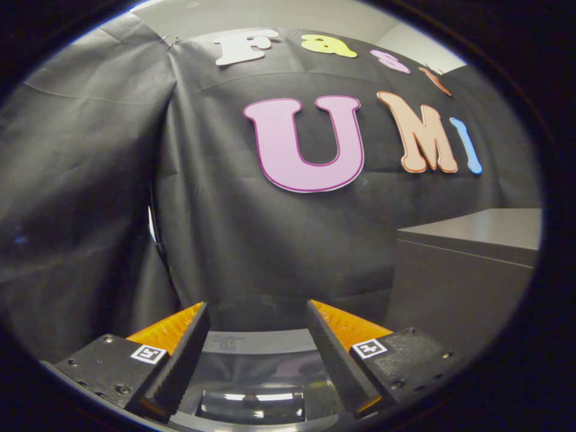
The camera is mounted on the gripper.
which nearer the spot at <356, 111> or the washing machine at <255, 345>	washing machine at <255, 345>
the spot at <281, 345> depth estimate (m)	0.266
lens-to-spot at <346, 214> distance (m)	0.477
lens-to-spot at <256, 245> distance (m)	0.480
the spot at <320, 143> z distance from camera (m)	0.452
